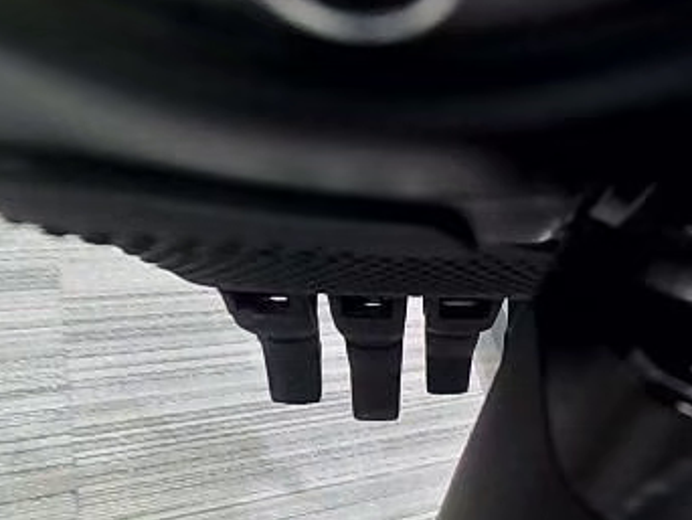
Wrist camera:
Input: Compare the depth of the surface at 612,462 and the surface at 304,510; which is closer to the camera?
Output: The surface at 612,462.
Input: Distance from camera to the surface at 233,150: does it exceed 4 inches? (Y/N)
Output: N.
Input: Now determine: the surface at 124,508 or the surface at 632,403, which is farther from the camera?
Output: The surface at 124,508.
Input: Estimate, in the real 3D scene, the distance from the surface at 632,403 to the surface at 124,508.
Output: 22.8 inches.
